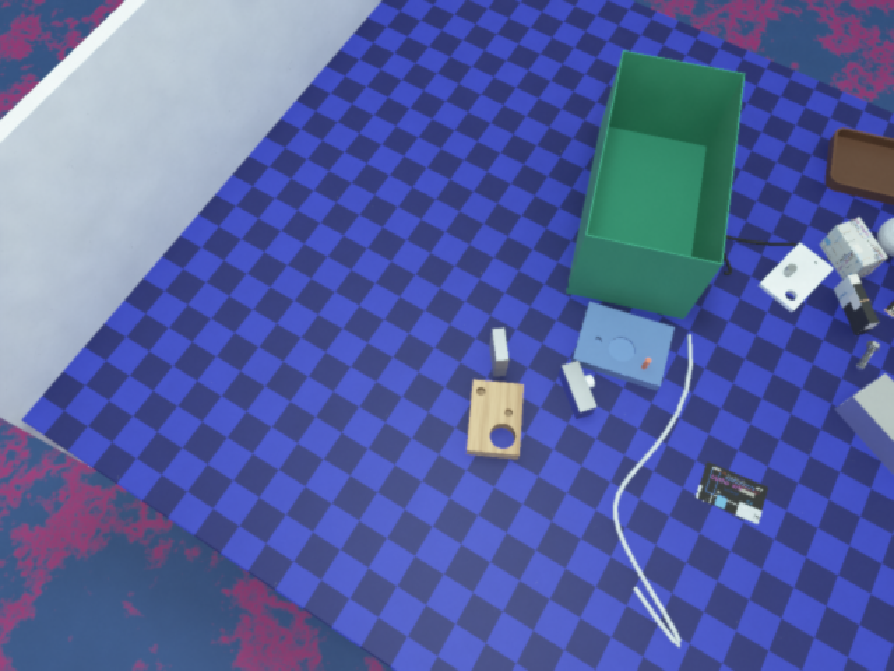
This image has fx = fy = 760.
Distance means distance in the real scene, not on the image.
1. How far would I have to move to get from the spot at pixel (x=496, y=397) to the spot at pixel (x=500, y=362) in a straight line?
0.05 meters.
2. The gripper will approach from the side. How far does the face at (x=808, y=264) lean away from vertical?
89 deg.
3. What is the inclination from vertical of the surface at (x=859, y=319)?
1 deg.
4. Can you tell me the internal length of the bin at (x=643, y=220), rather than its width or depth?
0.32 meters.
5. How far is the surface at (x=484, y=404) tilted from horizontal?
0 deg.
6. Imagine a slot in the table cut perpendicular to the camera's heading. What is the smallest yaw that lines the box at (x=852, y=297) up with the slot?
79 deg.
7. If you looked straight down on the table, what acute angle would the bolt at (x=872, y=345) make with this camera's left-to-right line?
51 deg.
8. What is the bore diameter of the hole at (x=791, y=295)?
0.02 meters.
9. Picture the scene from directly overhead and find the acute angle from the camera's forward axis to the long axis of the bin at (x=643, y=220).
13 deg.
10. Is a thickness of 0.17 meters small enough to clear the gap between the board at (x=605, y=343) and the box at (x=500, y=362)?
No.
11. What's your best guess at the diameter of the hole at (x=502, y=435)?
0.04 meters.
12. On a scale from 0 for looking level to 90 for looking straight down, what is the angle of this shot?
67 deg.
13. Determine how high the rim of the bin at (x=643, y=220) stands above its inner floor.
0.17 meters.
